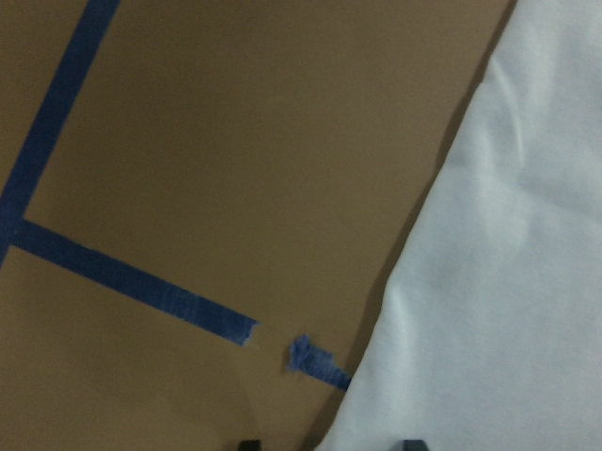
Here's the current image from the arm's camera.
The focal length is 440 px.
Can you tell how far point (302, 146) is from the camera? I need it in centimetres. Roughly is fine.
15

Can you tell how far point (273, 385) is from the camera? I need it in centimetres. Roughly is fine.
15

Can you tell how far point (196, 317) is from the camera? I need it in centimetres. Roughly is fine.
15

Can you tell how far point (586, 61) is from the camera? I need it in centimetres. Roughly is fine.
15

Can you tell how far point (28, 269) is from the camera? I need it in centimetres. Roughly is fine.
15

